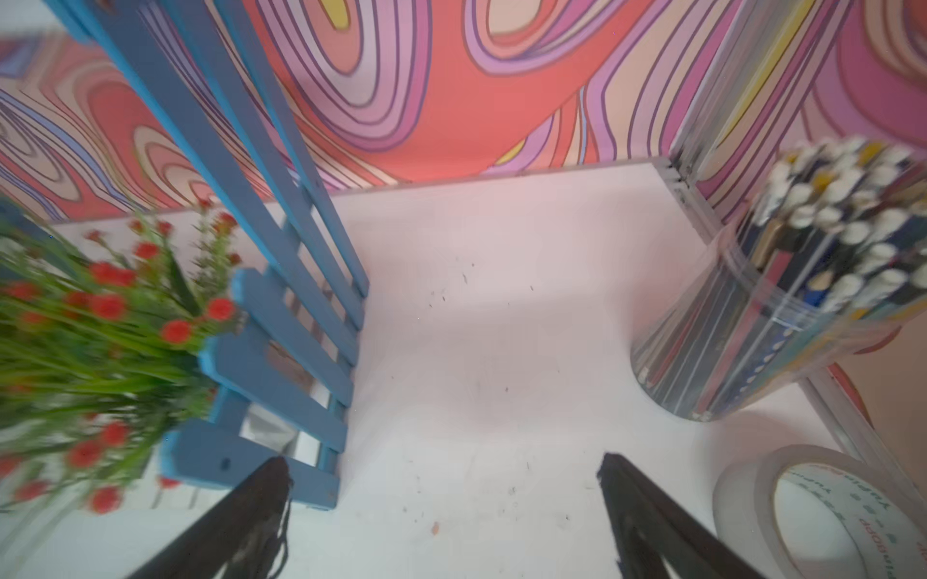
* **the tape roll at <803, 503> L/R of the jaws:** right
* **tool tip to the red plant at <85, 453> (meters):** 0.179
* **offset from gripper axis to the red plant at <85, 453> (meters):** left: 0.170 and down: 0.042
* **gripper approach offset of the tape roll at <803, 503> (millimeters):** 82
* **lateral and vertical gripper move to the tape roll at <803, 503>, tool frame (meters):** right: 0.248 and down: 0.142
